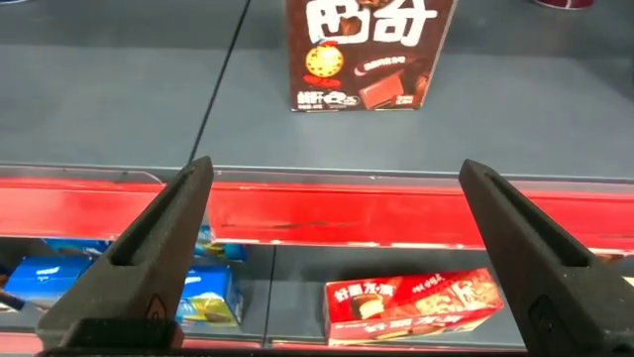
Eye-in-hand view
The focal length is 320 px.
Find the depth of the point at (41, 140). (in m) around 0.202 meters
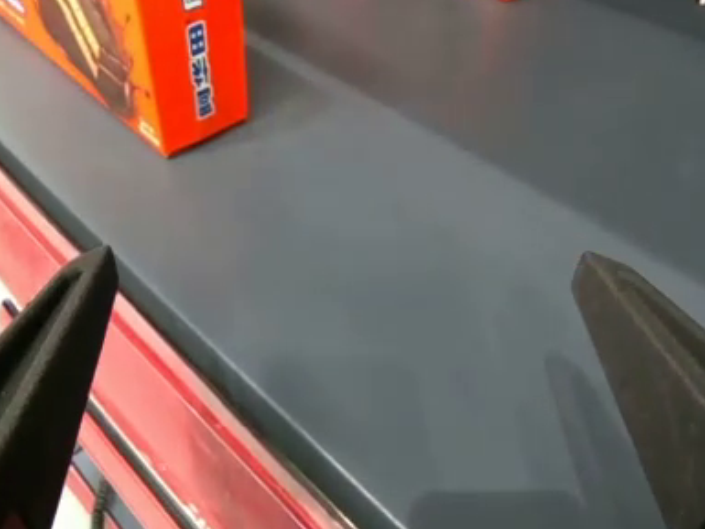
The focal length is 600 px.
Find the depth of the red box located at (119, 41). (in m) around 0.207 meters
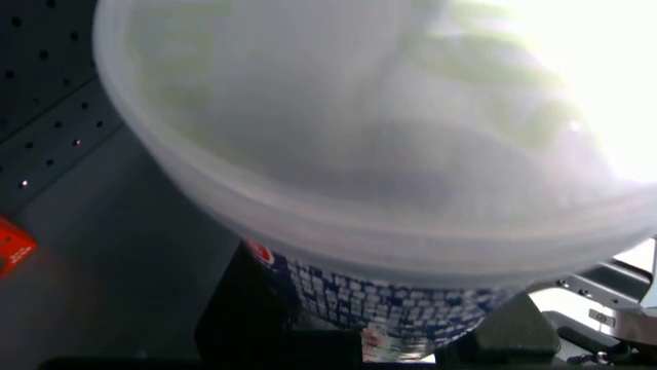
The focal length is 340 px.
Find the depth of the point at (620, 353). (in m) around 0.363 meters
